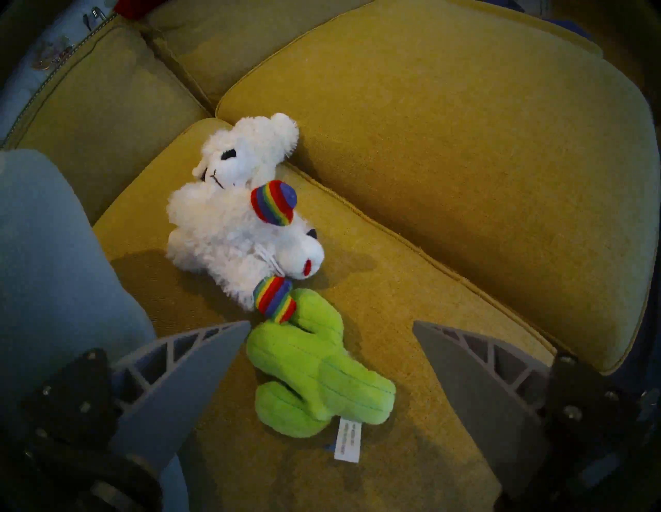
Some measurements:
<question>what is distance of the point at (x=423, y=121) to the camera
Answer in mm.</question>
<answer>260 millimeters.</answer>
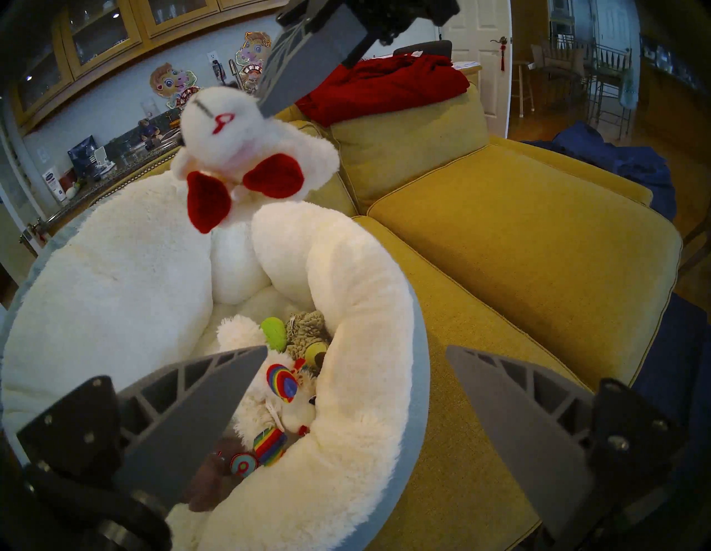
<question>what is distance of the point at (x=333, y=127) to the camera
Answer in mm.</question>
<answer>723 millimeters.</answer>
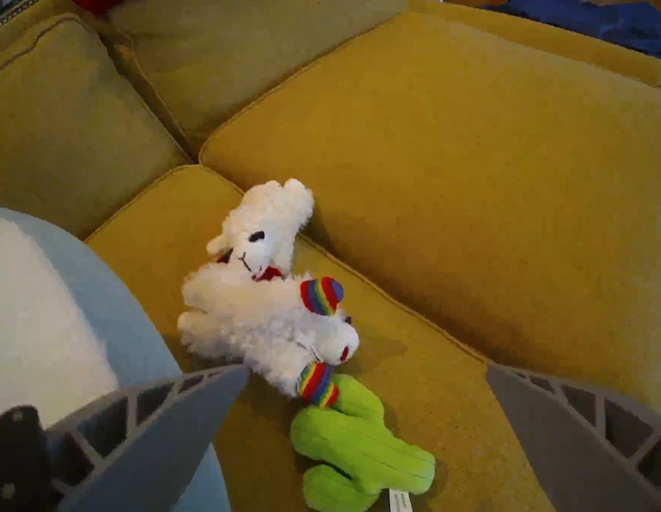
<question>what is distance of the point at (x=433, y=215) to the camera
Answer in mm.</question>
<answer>391 millimeters.</answer>
